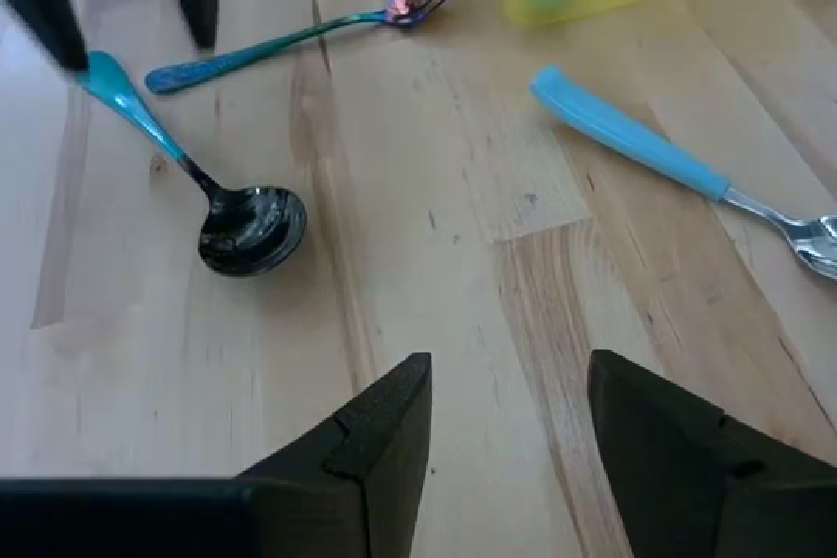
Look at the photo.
> If the photo were read like a map with north at the top, which of the blue handle at (x=106, y=82) or the blue-handled spoon at (x=256, y=216) would be further south?
the blue-handled spoon
> To set a cup down as far from the teal-handled spoon at (x=171, y=78) as possible, which side of the image should it go on, right or left?
right
> With y growing downward, would a filter keeping objects whose y is smaller than the y of the blue handle at (x=106, y=82) keep the blue-handled spoon at (x=256, y=216)?
no
